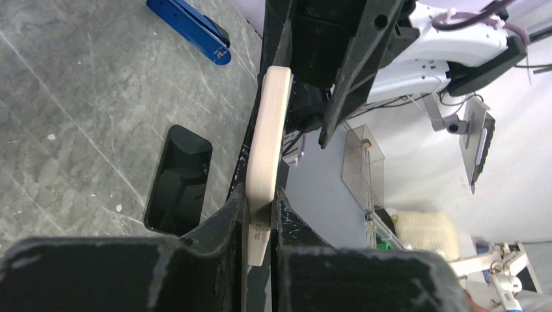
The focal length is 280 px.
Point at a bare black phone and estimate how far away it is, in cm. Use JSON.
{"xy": [175, 201], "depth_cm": 35.6}
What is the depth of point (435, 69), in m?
0.448
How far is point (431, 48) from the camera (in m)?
0.356
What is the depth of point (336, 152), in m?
0.823
